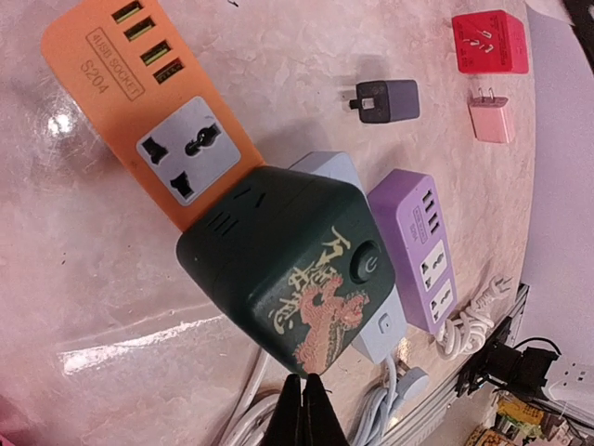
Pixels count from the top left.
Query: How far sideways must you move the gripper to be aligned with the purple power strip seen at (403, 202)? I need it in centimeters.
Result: right by 7 centimeters
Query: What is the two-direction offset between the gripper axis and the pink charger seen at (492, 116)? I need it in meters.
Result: right by 0.20 meters and up by 0.06 meters
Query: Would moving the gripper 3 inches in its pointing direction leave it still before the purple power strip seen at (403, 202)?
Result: yes
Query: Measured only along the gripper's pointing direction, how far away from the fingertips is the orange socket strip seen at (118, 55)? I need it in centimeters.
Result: 6 centimeters
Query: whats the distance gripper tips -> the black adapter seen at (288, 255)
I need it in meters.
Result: 0.04 meters
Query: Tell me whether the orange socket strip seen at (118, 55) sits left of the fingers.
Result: yes
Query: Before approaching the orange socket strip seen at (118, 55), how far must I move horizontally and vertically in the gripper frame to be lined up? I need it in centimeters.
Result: left by 7 centimeters and up by 10 centimeters
